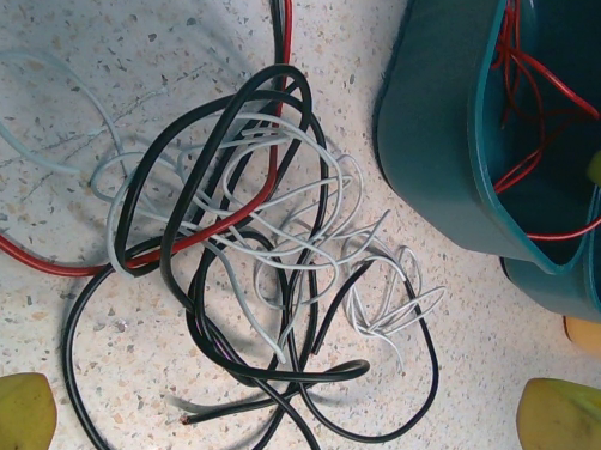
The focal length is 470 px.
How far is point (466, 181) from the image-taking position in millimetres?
214

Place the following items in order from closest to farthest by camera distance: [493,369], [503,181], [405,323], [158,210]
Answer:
[158,210]
[405,323]
[503,181]
[493,369]

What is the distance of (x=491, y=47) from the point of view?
20.4 cm

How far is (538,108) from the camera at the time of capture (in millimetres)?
350

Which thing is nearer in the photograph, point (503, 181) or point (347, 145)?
point (347, 145)

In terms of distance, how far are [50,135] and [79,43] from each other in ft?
0.11

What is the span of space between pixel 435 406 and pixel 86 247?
9.90 inches

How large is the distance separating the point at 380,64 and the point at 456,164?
0.08 meters

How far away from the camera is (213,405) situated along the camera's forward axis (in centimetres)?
19.0

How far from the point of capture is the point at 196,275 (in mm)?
171

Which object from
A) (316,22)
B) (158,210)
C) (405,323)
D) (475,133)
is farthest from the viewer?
(405,323)

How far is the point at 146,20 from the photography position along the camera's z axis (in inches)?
6.52

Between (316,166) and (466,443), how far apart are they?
24.7 cm

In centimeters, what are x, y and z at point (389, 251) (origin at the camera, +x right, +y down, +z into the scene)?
(5.1, 1.5, 26.9)

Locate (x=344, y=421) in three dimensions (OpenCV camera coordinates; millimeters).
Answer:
(23, 105, 248)

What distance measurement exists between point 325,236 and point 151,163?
0.11 m

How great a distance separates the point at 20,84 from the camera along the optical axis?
0.14 m

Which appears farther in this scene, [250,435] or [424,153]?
[424,153]

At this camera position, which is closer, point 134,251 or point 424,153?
point 134,251

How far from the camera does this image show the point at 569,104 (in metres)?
0.34

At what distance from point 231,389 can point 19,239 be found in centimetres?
10.4

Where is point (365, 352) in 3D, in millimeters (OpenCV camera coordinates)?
(36, 70, 258)

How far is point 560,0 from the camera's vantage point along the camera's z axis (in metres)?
0.36
